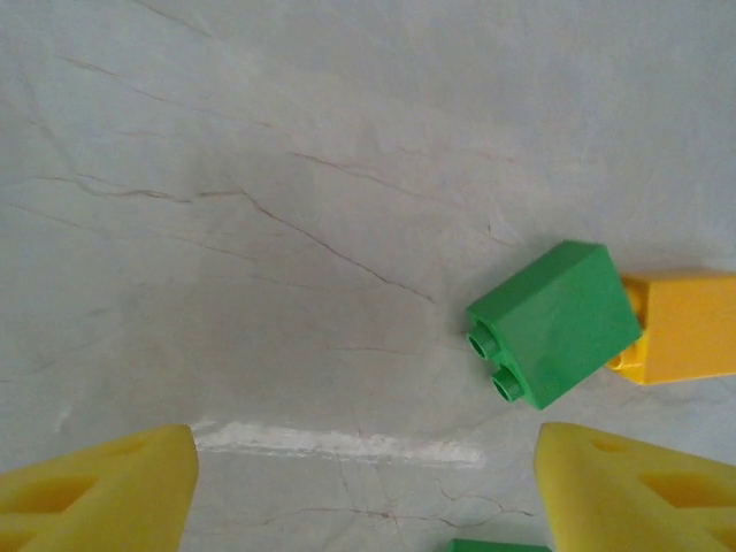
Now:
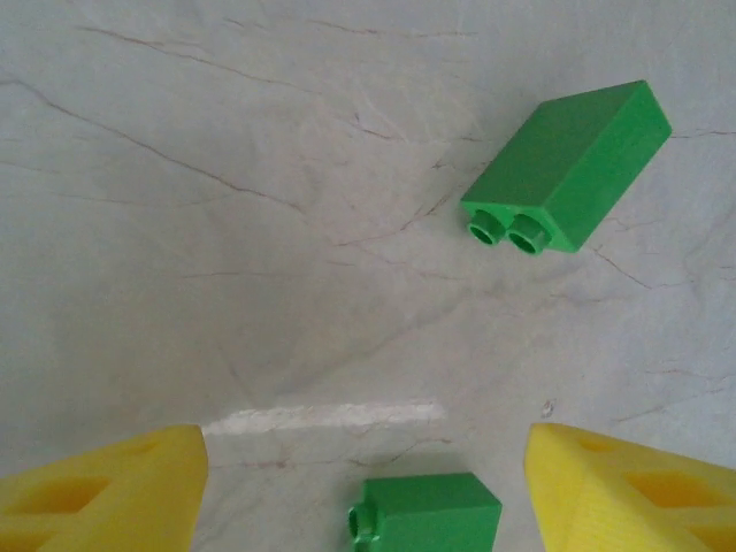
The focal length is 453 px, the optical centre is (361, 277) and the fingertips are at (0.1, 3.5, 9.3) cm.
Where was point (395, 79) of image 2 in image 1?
[524, 199]
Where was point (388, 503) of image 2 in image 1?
out of view
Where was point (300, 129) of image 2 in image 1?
[442, 235]
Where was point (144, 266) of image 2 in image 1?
[304, 337]
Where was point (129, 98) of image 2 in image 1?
[316, 206]
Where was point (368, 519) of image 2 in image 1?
out of view
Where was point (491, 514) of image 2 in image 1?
out of view
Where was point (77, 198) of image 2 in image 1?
[265, 280]
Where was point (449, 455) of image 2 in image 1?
[529, 528]
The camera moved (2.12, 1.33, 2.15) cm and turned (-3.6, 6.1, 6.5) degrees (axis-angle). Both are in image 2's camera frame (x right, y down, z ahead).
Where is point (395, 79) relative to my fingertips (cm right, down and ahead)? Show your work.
Same point in image 1: (524, 199)
Lens distortion: small
Without the rotation = (524, 199) rotated by (3.6, -6.1, -6.5) degrees = (462, 157)
Disparity in y = 157 − 79 = 78 px
Pixels from centre = 157 − 277 = -120 px
Depth = (focal length × move down − pixels from centre × move ahead) / disparity = (453 × 1.33 − (-120) × 2.15) / 78 = (602.49 − (-258)) / 78 = 860.49 / 78 = 11.0 cm
Right of the camera = (x − centre x) × depth / focal length = (395 − 361) × 11.0 / 453 = 0.8 cm
Down from the camera = (y − centre y) × depth / focal length = (79 − 277) × 11.0 / 453 = -4.8 cm
Offset = (right, down, depth) − fingertips = (0.8, -4.8, 11.0) − (0.1, 3.5, 9.3) = (0.7, -8.3, 1.7) cm
Would closing now pinch that exact spot? no
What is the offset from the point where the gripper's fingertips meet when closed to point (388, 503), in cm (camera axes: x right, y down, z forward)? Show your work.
Same point in image 1: out of view, so can't triangulate
Depth by eye ≈ 12.1 cm
Right of the camera = (x − centre x) × depth / focal length = (388 − 361) × 12.1 / 453 = 0.7 cm
Down from the camera = (y − centre y) × depth / focal length = (503 − 277) × 12.1 / 453 = 6.0 cm
Offset = (right, down, depth) − fingertips = (0.7, 6.0, 12.1) − (0.1, 3.5, 9.3) = (0.6, 2.5, 2.8) cm
Would closing now pinch that exact spot? no
